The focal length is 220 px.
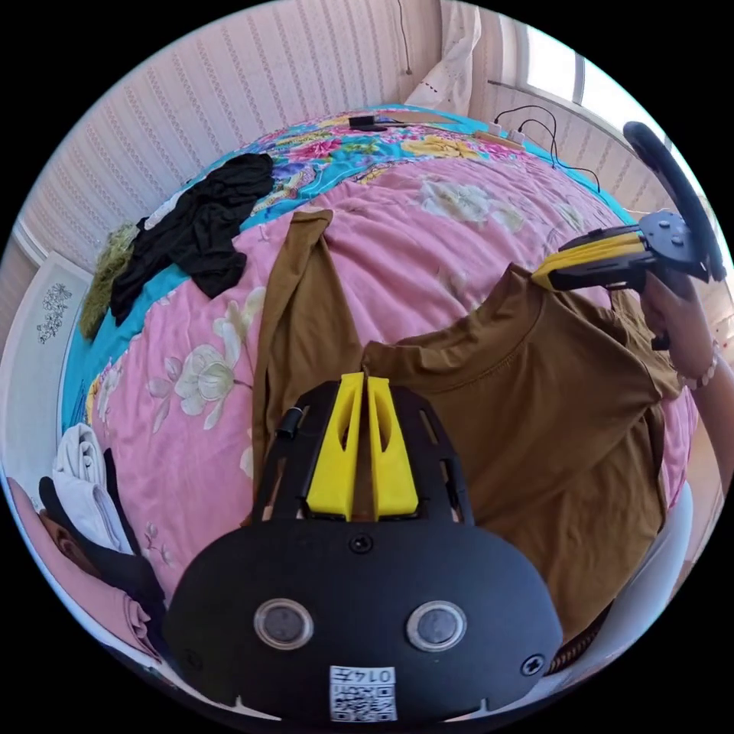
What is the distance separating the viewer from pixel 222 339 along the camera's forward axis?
0.193 metres

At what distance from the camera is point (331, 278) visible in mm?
191

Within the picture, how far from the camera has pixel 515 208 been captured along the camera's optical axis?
211mm

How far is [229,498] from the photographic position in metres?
0.152

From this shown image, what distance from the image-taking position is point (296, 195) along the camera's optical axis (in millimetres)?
283

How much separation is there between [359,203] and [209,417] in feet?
1.033

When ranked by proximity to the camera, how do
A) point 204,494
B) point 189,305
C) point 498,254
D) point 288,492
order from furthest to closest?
point 189,305 → point 498,254 → point 204,494 → point 288,492

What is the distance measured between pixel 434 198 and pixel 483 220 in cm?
7.1

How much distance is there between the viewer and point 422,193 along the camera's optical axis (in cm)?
22.2

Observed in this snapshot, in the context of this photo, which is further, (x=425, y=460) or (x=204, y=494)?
(x=204, y=494)

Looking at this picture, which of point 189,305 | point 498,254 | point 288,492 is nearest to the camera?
point 288,492

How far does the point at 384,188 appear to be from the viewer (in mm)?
247

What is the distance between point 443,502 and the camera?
60mm

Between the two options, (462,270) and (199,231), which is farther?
(199,231)

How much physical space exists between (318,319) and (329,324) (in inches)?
0.46

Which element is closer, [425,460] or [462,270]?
[425,460]

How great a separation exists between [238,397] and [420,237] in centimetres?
24.4

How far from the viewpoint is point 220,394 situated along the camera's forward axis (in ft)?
0.592

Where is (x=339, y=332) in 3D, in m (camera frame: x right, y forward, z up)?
(-0.025, 0.180, 0.036)

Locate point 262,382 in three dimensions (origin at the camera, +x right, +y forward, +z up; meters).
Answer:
(-0.091, 0.171, -0.006)

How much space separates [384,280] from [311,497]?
184 mm

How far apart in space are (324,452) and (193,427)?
0.191m

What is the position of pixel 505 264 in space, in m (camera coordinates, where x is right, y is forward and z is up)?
(0.147, 0.188, 0.121)
